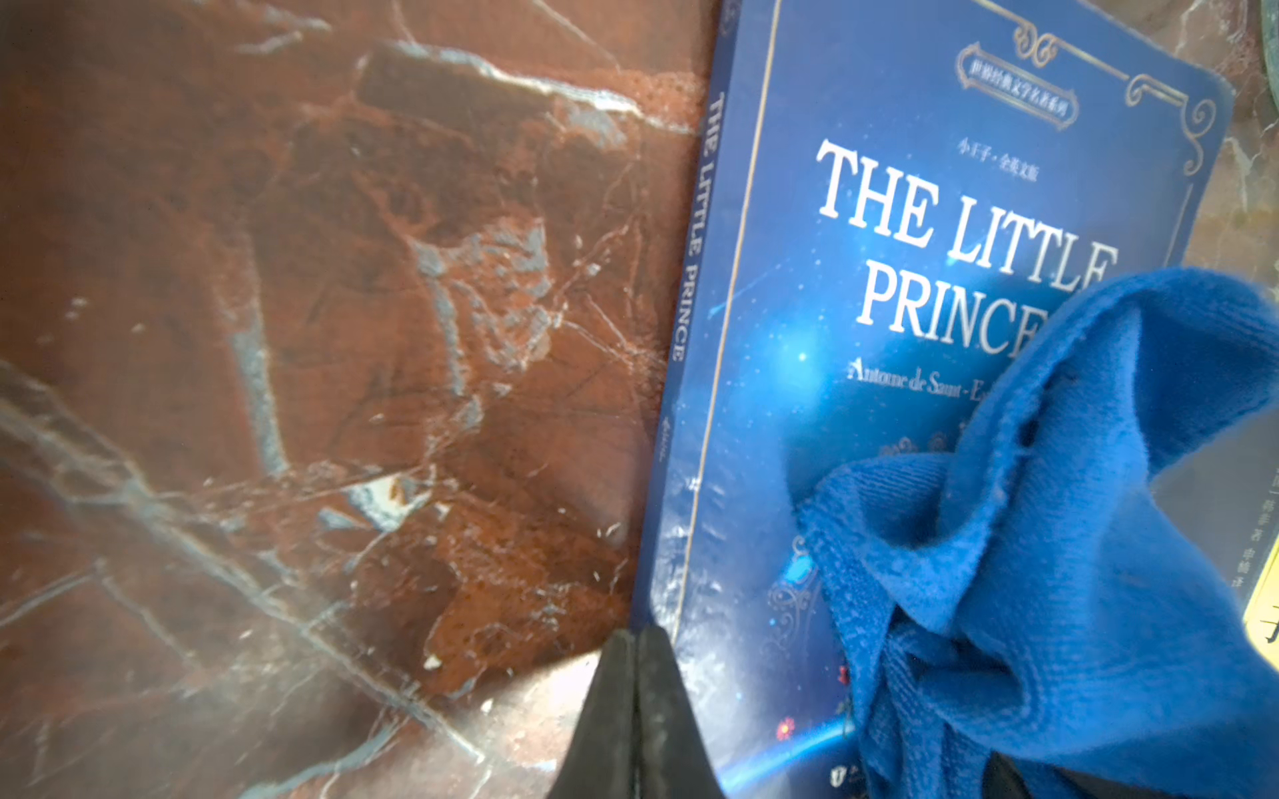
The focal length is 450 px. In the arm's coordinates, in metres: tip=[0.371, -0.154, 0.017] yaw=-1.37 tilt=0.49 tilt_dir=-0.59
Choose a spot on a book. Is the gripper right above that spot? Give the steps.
Book: pixel (956, 159)
Spot straight below the gripper: (625, 626)
Gap right in the picture ≈ 0.083 m
Gap up in the picture ≈ 0.101 m
Picture right, in the arm's axes = (cos(yaw), sin(yaw)) = (cos(-1.37), sin(-1.37)) = (0.199, -0.980)
Picture up, in the arm's axes = (-sin(yaw), cos(yaw)) = (0.980, 0.199)
Move = gap right × picture right + gap up × picture up = 0.083 × (0.199, -0.980) + 0.101 × (0.980, 0.199) = (0.115, -0.061) m
Goal = tip + move = (0.371, -0.154) + (0.115, -0.061) = (0.486, -0.215) m
Distance to move = √(0.115² + (-0.061)²) = 0.130 m
Lined up (within 0.02 m)? 0.130 ≥ 0.02, so no
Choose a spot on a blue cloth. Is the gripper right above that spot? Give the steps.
Blue cloth: pixel (979, 528)
Spot straight below the gripper: (625, 626)
Gap right in the picture ≈ 0.073 m
Gap up in the picture ≈ 0.022 m
Picture right, in the arm's axes = (cos(yaw), sin(yaw)) = (cos(-1.37), sin(-1.37)) = (0.199, -0.980)
Picture up, in the arm's axes = (-sin(yaw), cos(yaw)) = (0.980, 0.199)
Move = gap right × picture right + gap up × picture up = 0.073 × (0.199, -0.980) + 0.022 × (0.980, 0.199) = (0.036, -0.067) m
Goal = tip + move = (0.371, -0.154) + (0.036, -0.067) = (0.407, -0.221) m
Distance to move = √(0.036² + (-0.067)²) = 0.076 m
Lined up (within 0.02 m)? 0.076 ≥ 0.02, so no
